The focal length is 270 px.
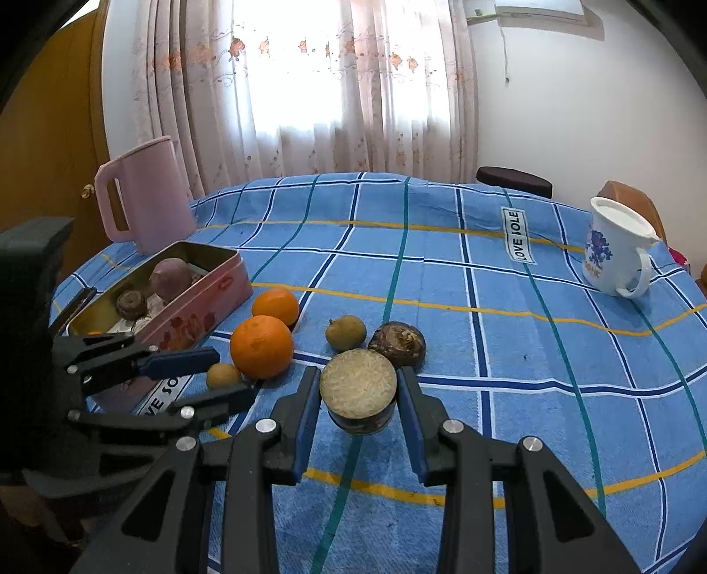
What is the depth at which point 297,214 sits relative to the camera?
0.413 metres

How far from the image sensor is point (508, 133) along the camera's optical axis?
5.707 ft

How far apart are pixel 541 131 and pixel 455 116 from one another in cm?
77.4

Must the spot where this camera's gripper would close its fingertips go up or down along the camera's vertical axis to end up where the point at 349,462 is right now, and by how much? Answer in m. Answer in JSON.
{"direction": "down", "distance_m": 0.050}

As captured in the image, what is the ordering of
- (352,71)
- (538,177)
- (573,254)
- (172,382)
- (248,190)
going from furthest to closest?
1. (538,177)
2. (352,71)
3. (248,190)
4. (573,254)
5. (172,382)

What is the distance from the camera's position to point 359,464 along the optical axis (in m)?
0.129

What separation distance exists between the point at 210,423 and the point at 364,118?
4.984 ft

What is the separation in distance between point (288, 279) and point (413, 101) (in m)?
1.815

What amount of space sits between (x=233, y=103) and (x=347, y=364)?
1223 millimetres

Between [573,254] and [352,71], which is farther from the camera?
[352,71]

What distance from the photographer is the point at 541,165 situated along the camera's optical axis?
1.683 meters

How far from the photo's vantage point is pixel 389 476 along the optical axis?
122 mm

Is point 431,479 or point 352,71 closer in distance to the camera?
point 431,479

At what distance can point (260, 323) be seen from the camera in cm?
17.9

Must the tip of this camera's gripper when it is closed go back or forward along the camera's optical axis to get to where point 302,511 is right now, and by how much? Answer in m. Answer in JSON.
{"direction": "back", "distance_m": 0.021}

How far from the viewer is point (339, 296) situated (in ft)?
0.828

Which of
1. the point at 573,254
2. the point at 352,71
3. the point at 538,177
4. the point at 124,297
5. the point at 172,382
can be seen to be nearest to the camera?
the point at 172,382

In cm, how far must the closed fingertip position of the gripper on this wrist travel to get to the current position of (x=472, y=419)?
7.7

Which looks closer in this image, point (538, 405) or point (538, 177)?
point (538, 405)

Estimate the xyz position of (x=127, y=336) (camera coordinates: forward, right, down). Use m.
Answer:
(0.135, -0.156, 0.022)

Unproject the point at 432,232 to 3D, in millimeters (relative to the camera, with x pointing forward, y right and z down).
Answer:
(344, 101, -95)

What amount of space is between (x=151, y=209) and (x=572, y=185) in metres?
2.601

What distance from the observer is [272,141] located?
3.416ft

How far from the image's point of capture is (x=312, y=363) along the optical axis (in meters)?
0.192

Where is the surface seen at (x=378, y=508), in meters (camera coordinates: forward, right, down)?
(0.108, 0.011, 0.103)

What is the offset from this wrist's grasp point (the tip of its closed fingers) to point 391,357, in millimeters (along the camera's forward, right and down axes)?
(43, 21, -2)

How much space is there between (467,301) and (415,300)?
1.93 inches
